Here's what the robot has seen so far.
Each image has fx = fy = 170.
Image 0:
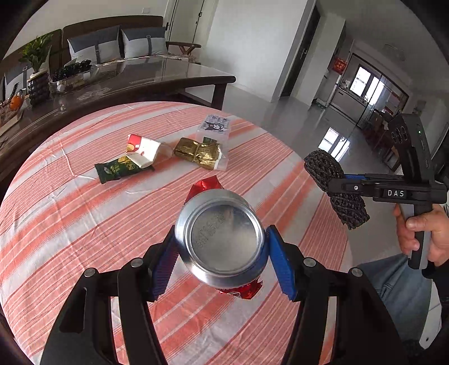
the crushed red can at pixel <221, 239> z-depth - 98 mm
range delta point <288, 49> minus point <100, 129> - 1308 mm
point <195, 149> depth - 266 mm
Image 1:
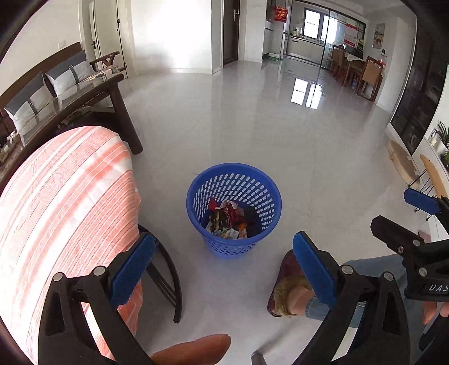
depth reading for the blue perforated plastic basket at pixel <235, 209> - 590 mm
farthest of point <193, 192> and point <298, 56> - point <298, 56>
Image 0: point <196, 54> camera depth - 2369 mm
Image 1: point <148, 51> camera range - 1856 mm
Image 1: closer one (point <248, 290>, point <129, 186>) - point <129, 186>
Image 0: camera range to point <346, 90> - 3590 mm
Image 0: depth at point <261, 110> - 1892 mm
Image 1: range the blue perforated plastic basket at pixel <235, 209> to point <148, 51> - 2818 mm
